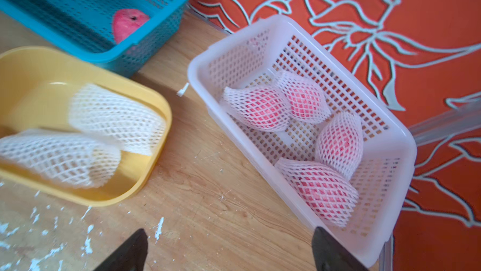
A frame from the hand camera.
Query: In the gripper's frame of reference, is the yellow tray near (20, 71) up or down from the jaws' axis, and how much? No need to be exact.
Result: up: 0.05 m
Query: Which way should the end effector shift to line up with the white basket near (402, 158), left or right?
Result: right
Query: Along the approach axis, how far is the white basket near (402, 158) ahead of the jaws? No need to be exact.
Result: 0.20 m
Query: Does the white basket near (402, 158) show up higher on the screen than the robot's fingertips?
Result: yes
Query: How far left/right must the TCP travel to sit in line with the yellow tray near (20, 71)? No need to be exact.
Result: left: 0.32 m
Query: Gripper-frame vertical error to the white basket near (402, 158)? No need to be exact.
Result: down: 0.08 m
